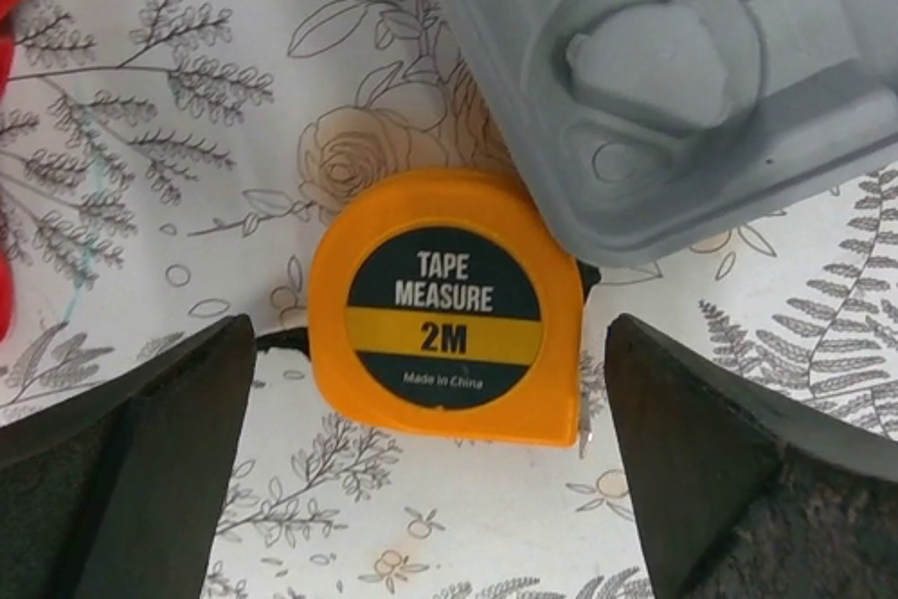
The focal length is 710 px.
**Question:** To line up with the grey tool case at x=718, y=9, should the gripper head left or head right?
**Answer:** right

**Question:** The round orange tape measure stays put; if you carried the grey tool case at x=718, y=9 there, would you move it right or left across the image?
**Answer:** left

**Question:** which way does the round orange tape measure move in the image to get to the grey tool case at x=718, y=9, up or down?
**Answer:** up

